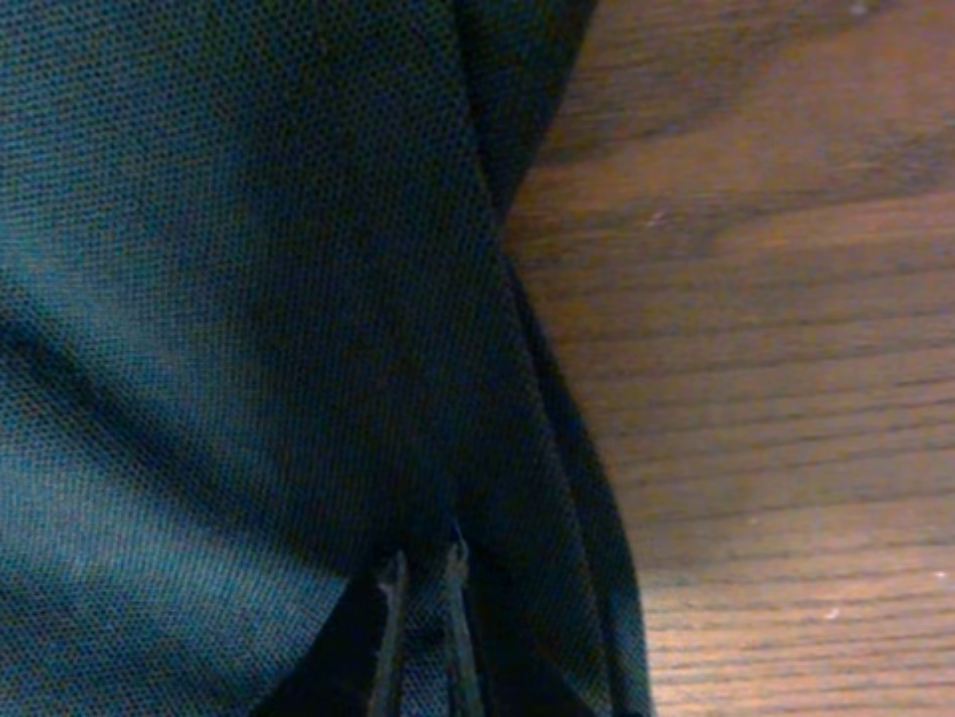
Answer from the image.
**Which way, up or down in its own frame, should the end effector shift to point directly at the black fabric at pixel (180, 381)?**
up

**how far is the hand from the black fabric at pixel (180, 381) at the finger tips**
~0.047 m

